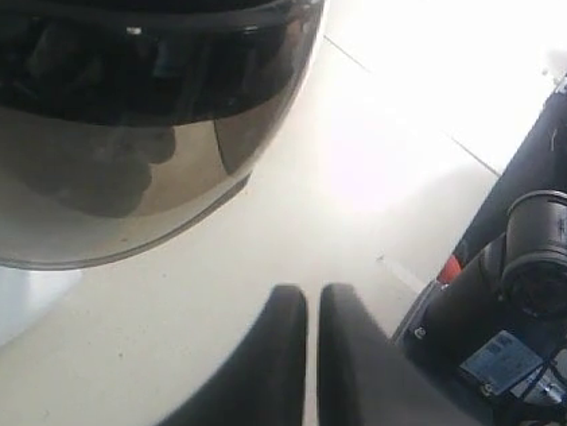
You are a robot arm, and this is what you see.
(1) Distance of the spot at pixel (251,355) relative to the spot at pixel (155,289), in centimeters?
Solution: about 44.2cm
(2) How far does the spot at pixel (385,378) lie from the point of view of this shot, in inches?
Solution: about 3.3in
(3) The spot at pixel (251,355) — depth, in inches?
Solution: about 3.5in
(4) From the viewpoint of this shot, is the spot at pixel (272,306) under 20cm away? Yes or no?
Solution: yes
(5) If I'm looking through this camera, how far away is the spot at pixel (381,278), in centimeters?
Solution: about 63.5cm
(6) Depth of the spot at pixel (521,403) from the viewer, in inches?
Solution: about 22.4in
